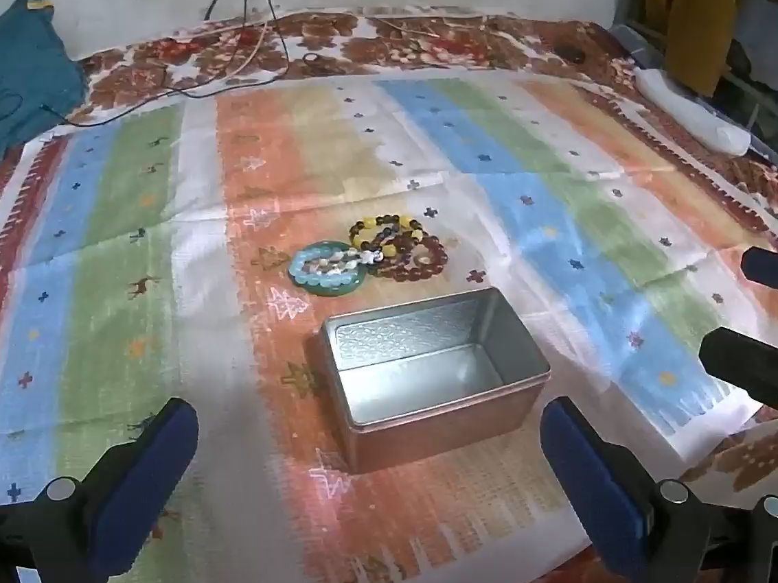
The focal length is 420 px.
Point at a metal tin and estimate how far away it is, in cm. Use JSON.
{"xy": [432, 376], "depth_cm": 33.6}
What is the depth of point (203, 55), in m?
0.83
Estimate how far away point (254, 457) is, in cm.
27.2
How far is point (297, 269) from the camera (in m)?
0.40
